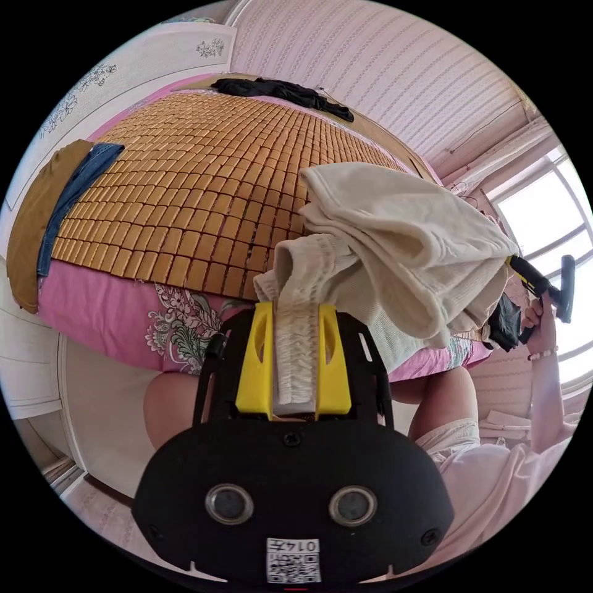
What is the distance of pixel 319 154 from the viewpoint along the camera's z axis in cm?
35.6

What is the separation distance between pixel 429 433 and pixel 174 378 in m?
0.506

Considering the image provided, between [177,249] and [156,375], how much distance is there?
0.164 metres

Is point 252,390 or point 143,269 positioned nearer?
point 252,390

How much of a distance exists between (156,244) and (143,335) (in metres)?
0.115

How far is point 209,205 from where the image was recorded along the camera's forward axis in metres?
0.210

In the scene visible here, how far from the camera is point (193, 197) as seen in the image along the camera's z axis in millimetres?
203

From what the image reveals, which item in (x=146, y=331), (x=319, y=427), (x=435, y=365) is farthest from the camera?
(x=435, y=365)

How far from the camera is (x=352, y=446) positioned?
43mm

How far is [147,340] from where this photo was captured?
15.5cm

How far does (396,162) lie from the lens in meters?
0.630

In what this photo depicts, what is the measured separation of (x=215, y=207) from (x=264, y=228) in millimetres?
80

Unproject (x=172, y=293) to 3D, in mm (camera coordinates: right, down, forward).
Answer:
(-148, -10, 172)

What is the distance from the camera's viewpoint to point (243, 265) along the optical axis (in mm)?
212

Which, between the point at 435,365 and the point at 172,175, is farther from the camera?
the point at 435,365

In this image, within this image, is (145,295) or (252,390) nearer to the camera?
(252,390)

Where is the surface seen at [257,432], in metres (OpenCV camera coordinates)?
(-0.013, 0.043, 0.047)

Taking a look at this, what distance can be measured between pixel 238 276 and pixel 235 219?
3.48 inches

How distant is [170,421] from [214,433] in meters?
0.162

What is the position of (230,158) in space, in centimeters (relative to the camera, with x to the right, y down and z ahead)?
(-12.9, -27.5, 24.9)

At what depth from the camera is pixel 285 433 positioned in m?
0.047

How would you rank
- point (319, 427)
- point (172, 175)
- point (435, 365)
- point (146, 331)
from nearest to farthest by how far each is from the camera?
point (319, 427) → point (146, 331) → point (172, 175) → point (435, 365)

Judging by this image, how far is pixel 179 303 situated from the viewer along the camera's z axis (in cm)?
17.4
